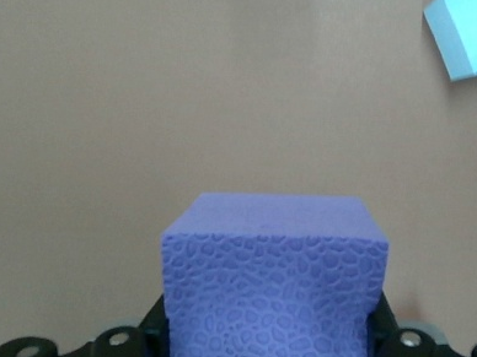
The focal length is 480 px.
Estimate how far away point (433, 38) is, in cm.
38.5
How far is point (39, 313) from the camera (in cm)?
40.6
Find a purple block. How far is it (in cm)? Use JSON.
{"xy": [273, 277], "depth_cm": 12.7}
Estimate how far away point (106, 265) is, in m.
0.403
